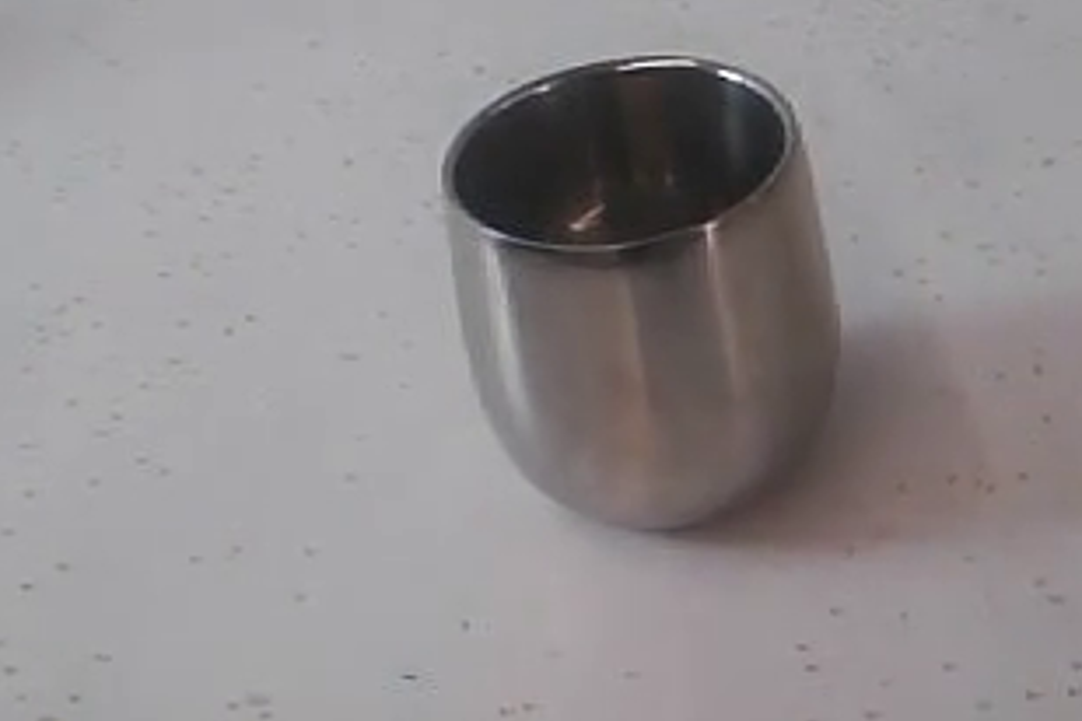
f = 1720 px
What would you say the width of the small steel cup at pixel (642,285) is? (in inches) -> roughly 2.8 inches
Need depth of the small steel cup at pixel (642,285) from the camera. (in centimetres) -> roughly 30.4 centimetres
